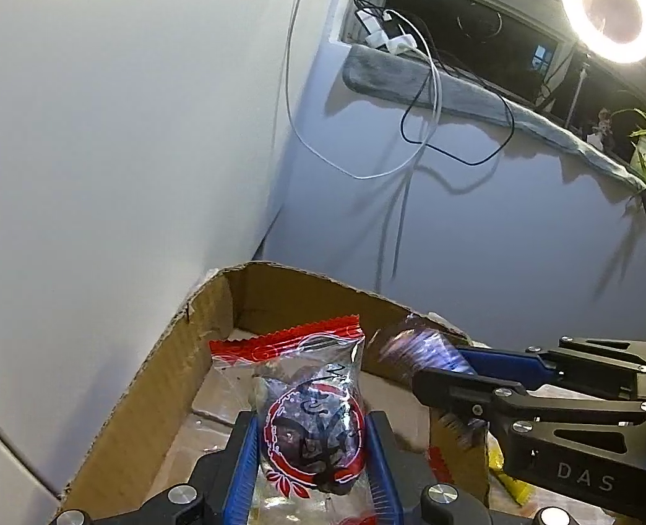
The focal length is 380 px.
Input: Quick one: depth of point (575,223)?
A) 446 millimetres B) 636 millimetres
Output: B)
Input: Quick one: depth of point (341,453)?
A) 49 millimetres B) 101 millimetres
Output: B)
Input: Quick one: depth of point (174,388)?
A) 188 millimetres B) 88 millimetres
Output: A)
